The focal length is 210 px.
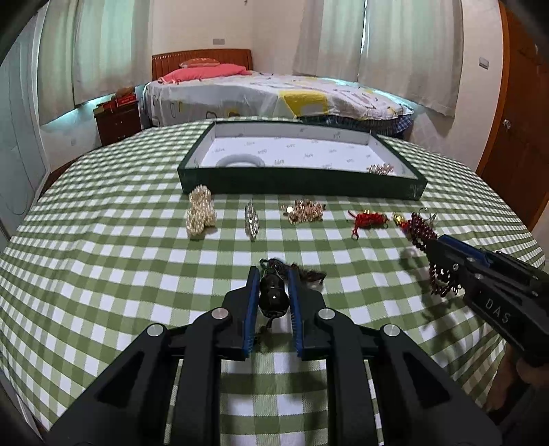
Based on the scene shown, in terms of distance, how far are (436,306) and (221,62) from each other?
9.592 feet

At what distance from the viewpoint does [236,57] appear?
6.926ft

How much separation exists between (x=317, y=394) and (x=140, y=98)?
2513 mm

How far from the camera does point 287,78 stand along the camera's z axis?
4.372 feet

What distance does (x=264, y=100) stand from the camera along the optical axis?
22.64 inches

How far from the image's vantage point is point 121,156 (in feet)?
1.107

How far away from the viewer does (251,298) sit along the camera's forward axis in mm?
86

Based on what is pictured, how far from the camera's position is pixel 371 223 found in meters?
0.205

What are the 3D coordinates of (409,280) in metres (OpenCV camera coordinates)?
(0.122, 0.053, 0.157)

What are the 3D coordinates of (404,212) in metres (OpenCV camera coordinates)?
(0.167, -0.011, 0.234)

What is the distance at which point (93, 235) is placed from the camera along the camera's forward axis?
17.2 cm

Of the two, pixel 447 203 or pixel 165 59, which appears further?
pixel 165 59

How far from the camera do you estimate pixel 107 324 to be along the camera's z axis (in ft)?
0.356

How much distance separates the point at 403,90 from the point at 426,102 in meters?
0.208

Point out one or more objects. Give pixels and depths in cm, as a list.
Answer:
- tray (302, 187): 23.8 cm

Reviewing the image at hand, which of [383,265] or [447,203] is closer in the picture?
[383,265]

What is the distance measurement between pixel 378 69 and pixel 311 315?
1.938m

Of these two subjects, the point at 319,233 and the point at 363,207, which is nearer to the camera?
the point at 319,233
